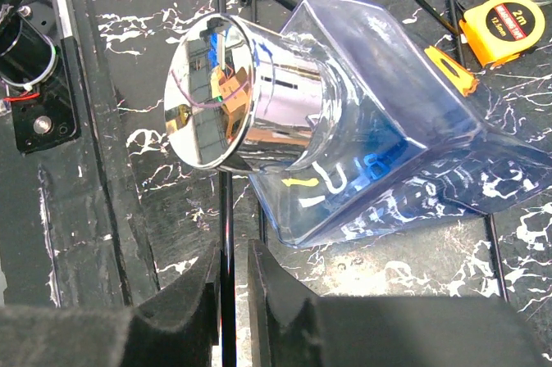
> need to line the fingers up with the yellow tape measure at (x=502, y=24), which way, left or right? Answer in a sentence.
To bring the tool in line with the yellow tape measure at (x=502, y=24), nudge it right.
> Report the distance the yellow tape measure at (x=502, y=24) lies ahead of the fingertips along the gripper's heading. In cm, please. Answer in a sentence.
Projected onto the approach axis, the distance from the fingertips to the yellow tape measure at (x=502, y=24) comes to 23.7 cm.
